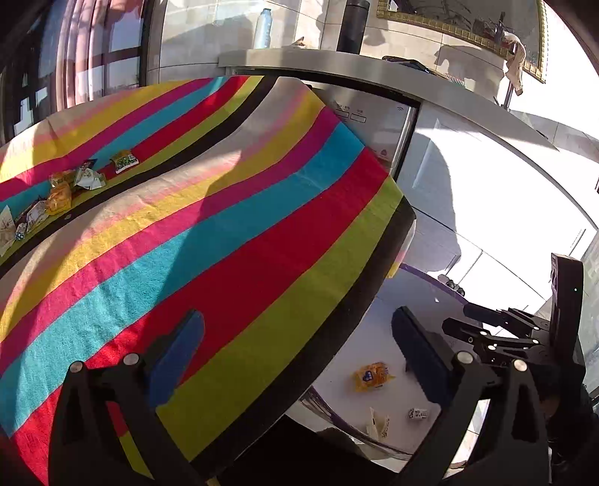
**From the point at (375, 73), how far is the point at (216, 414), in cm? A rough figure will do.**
55

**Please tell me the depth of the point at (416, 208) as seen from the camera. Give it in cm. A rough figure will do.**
48

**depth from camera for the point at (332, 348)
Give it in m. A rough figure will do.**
0.17

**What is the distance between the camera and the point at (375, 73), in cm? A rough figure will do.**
35

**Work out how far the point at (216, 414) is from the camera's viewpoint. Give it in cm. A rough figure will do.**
11

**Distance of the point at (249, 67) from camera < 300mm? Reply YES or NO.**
NO

